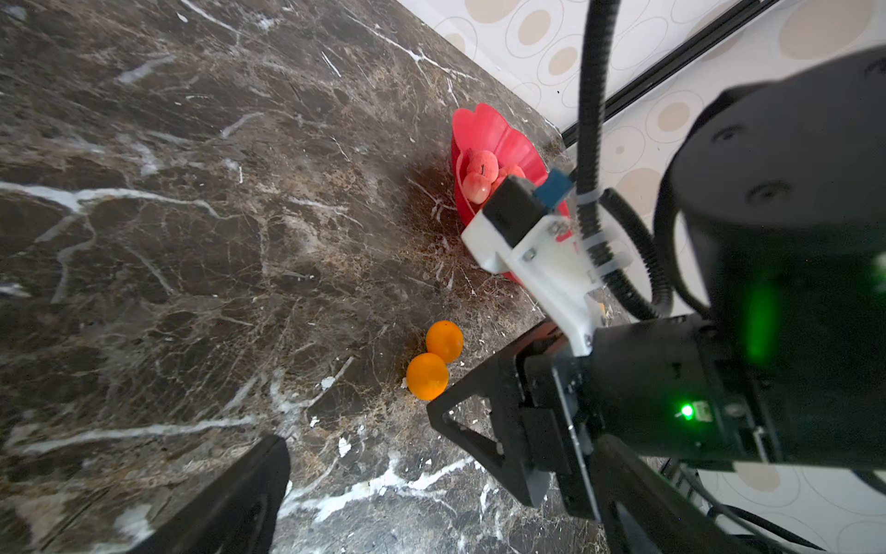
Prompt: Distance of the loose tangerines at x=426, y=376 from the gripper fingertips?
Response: 13.7 centimeters.

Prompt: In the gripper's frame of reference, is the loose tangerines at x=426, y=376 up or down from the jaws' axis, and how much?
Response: Down 7.8 centimeters.

